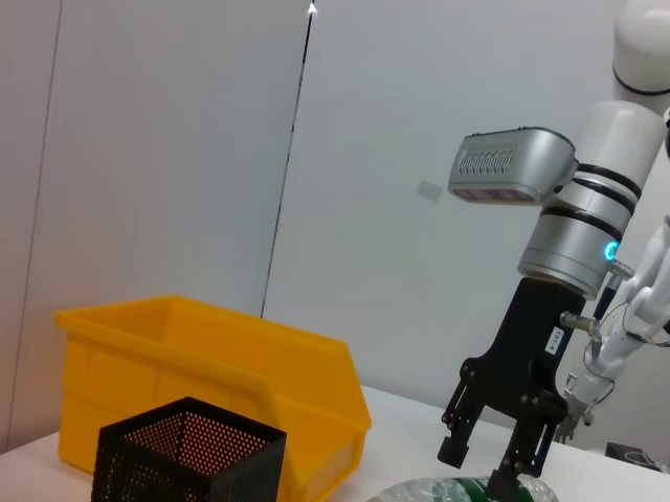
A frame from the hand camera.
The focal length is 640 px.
The spot at (88,195) appears at a camera distance of 538 mm.
The spot at (128,224) sits 592 mm from the camera.
Along the camera's viewing axis, the spot at (518,109) is 765 mm out.
From the lens, the spot at (124,275) is about 601 mm away.
The actual distance between the spot at (518,109) and the spot at (274,260) is close to 370 mm.
Measured from the camera, the spot at (63,426) is 488 mm away.
From the spot at (128,224) to the spot at (28,296) it is 119 mm.
From the lens, the spot at (274,260) is about 879 mm away.
